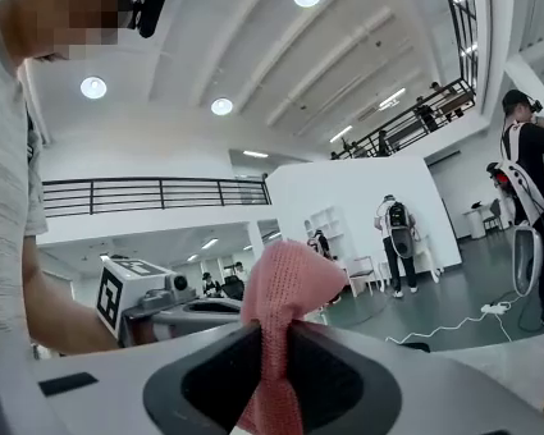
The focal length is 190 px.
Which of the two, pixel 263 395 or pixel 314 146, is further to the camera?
pixel 314 146

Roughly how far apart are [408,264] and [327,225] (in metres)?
1.967

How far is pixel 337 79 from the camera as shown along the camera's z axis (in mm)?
5385

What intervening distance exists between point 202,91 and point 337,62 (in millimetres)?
3991

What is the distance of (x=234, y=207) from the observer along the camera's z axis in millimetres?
5031

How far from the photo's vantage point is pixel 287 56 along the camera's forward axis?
14.910ft

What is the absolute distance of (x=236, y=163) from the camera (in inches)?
239.05

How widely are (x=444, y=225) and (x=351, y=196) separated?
1.872 meters

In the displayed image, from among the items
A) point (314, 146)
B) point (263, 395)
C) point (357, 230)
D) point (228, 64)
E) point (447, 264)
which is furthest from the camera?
point (314, 146)

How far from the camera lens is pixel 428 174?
2816 mm

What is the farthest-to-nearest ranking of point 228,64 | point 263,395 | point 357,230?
point 228,64
point 357,230
point 263,395

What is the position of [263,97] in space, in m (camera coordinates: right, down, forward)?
(-0.299, -3.874, 5.732)

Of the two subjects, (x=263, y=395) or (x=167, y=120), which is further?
(x=167, y=120)

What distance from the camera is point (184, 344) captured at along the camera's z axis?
2.70 inches

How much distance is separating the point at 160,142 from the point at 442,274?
6.738 metres

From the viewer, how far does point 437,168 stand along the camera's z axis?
4.069 metres

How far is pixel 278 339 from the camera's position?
0.095 m

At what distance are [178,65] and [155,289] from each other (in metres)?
5.872

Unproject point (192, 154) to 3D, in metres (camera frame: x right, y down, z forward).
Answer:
(-2.136, -1.721, 4.913)

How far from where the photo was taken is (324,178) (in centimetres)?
432.3

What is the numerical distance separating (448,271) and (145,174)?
253.99 inches

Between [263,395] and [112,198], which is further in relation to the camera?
[112,198]

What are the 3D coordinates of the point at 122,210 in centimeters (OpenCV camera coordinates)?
(-315.1, -17.9, 350.4)
